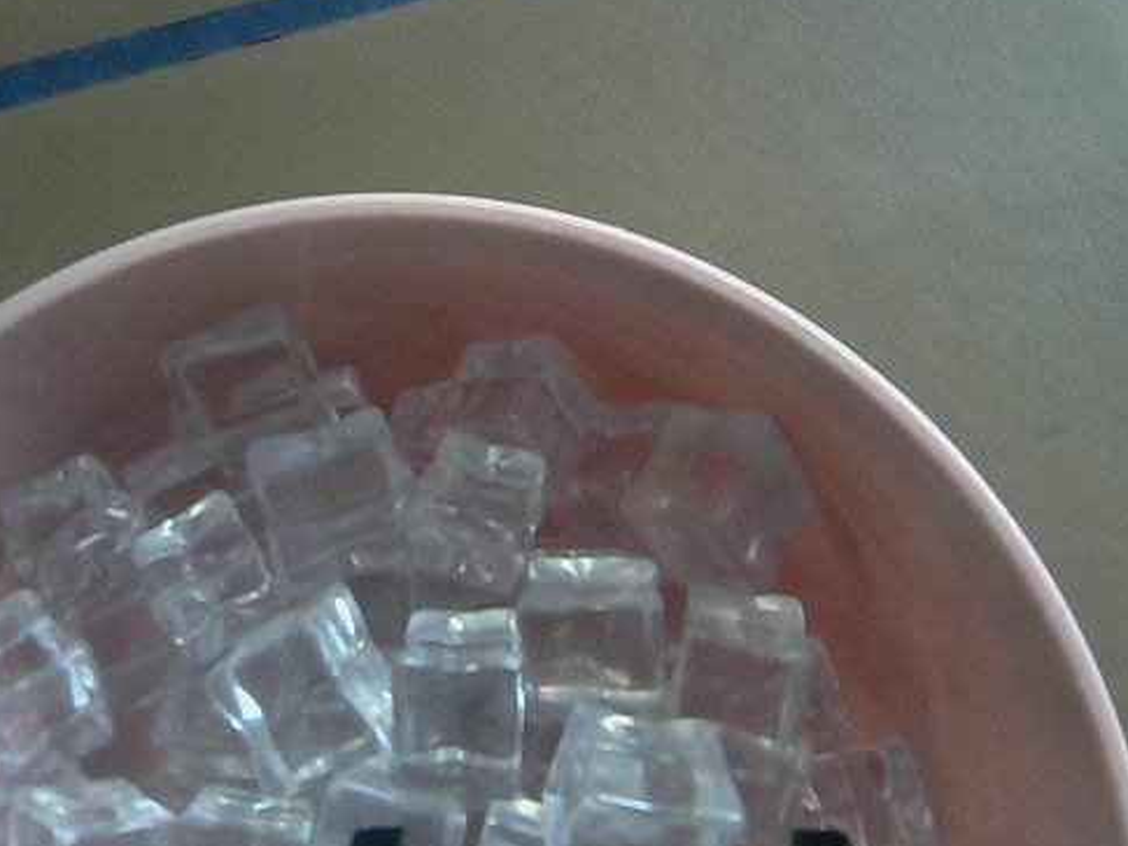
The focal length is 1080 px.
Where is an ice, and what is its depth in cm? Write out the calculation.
Position in the image: (718, 499)
Endpoints: (680, 578), (758, 413)
Size in the image = √((758 − 680)² + (578 − 413)²) = 183 px
Real size ≈ 3.1 cm
Depth = focal length × real size / size in the image = 1080 × 3.1 / 183 = 18.3 cm
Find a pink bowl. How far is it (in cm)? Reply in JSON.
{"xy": [940, 616], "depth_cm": 16.5}
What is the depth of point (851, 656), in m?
0.187
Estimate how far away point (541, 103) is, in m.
0.251
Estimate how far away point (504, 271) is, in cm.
16.4
